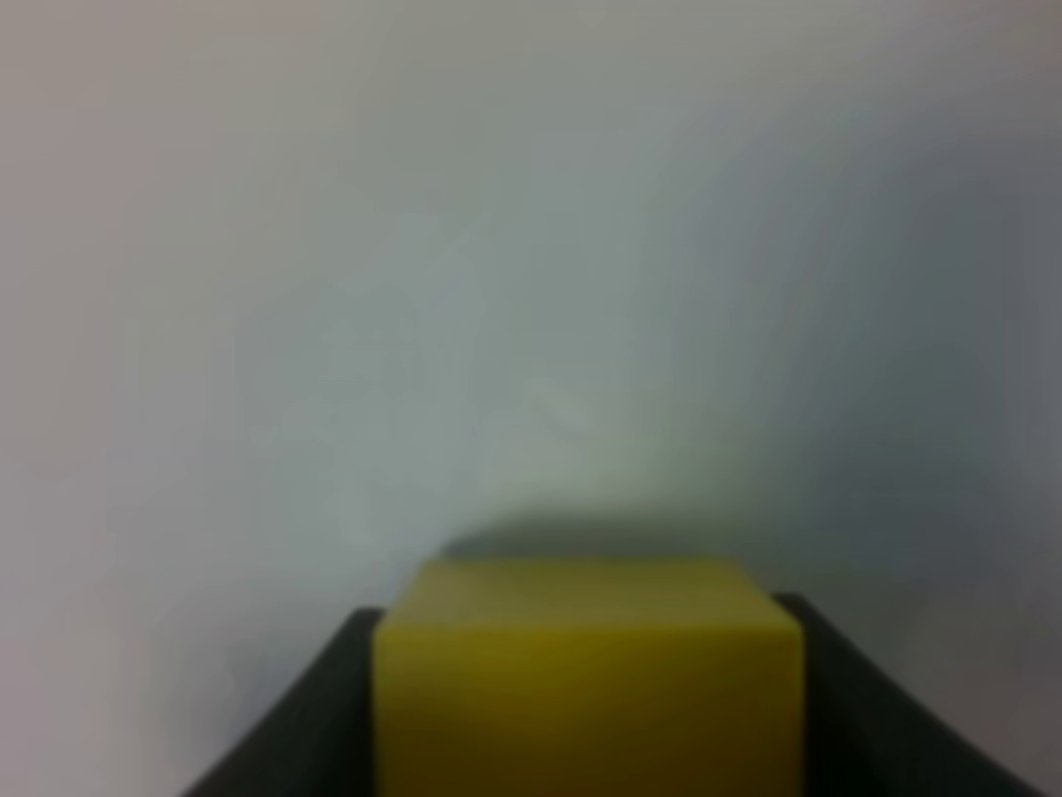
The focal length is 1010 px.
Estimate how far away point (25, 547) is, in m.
0.149
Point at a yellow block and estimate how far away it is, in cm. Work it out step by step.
Pixel: (533, 676)
Edges: (374, 677), (802, 677)
Apparent size = 802 - 374 = 428 px
True size ~ 3.9 cm
Depth = focal length * true size / apparent size = 1010 * 3.9 / 428 = 9.2 cm
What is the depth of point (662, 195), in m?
0.132
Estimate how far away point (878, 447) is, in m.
0.129
